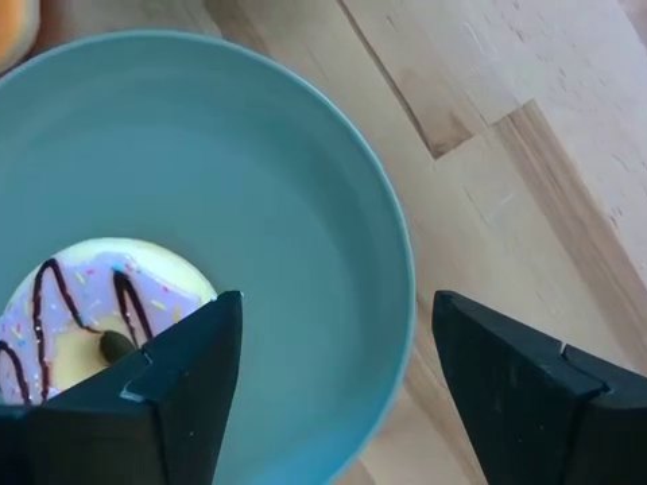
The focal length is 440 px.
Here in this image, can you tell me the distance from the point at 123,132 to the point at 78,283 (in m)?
0.06

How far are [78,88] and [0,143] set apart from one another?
3.7cm

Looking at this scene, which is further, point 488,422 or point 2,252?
point 2,252

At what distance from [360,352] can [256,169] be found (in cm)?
8.1

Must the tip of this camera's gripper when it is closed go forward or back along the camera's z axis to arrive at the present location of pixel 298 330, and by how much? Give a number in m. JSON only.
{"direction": "forward", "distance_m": 0.063}

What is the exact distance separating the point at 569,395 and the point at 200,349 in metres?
0.06

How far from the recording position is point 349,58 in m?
0.17

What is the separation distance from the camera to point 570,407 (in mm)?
63

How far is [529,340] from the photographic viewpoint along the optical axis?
0.261 feet

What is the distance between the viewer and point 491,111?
0.17 m

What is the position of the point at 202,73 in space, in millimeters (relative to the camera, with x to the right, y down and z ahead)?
(-44, -61, 158)

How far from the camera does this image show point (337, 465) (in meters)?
0.16

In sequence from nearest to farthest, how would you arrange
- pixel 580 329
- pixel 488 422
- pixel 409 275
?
1. pixel 488 422
2. pixel 409 275
3. pixel 580 329

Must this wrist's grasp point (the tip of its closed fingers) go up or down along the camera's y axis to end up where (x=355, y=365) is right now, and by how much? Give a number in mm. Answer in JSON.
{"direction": "down", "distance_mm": 29}

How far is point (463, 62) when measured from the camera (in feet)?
0.55

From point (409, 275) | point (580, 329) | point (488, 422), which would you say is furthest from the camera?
point (580, 329)

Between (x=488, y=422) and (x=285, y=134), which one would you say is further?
(x=285, y=134)

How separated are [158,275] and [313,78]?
0.09 metres

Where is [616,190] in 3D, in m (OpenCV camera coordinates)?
(0.112, -0.020, 0.171)

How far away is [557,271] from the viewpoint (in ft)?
0.57

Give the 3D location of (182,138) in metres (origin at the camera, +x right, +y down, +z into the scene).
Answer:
(-0.054, -0.040, 0.167)

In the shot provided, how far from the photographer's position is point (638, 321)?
175mm

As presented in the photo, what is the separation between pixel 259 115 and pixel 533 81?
0.10 metres

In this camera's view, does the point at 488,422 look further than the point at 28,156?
No

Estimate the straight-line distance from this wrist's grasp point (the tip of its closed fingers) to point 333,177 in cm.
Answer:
6.8

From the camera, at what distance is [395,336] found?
0.16 metres

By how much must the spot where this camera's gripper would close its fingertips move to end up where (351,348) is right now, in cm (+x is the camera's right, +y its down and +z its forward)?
(0.5, 2.2, 6.1)
